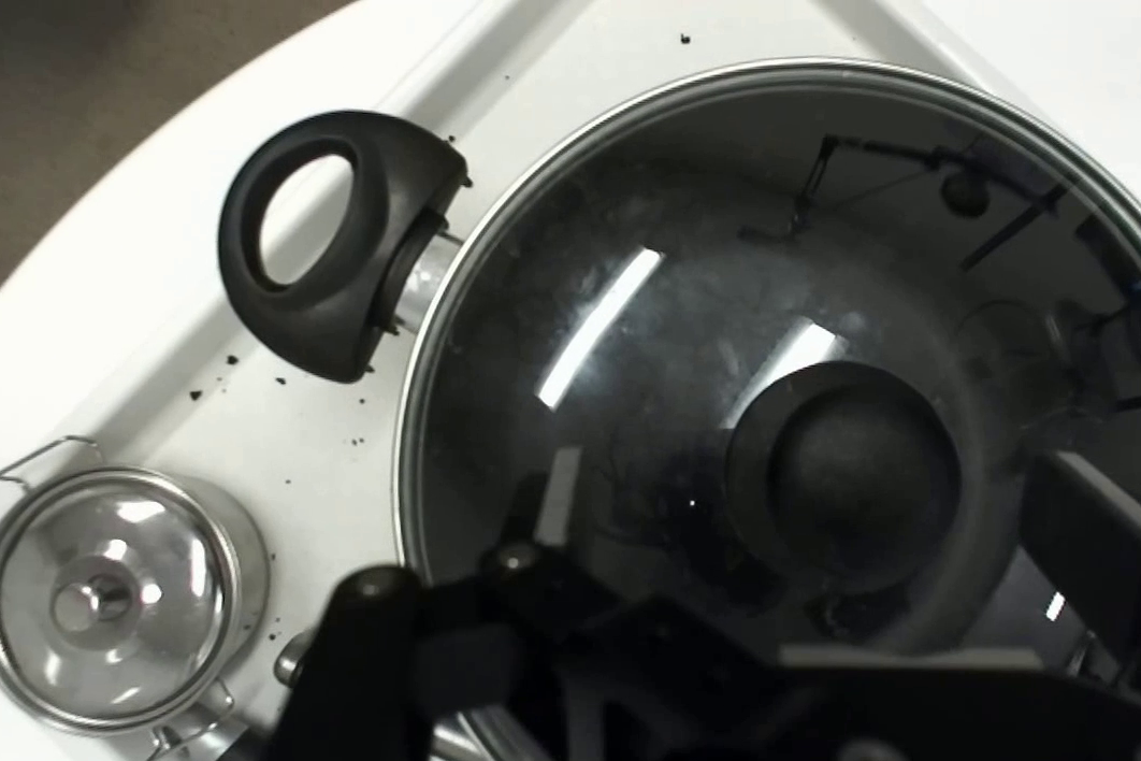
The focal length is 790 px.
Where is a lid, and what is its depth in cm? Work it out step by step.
Position in the image: (103, 589)
Endpoints: (79, 474), (129, 726)
Span in the image = sqrt((129 - 79)**2 + (726 - 474)**2) = 257 px
Actual span ~ 9.8 cm
Distance = focal length * actual span / span in the image = 790 * 9.8 / 257 = 30.1 cm
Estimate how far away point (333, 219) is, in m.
0.345
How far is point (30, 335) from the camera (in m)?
0.348
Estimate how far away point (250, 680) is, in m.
0.334
